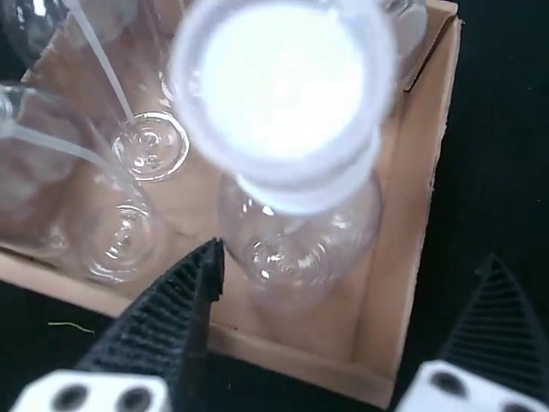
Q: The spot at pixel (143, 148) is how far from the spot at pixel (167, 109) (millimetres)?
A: 25
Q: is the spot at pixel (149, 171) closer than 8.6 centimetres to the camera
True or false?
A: False
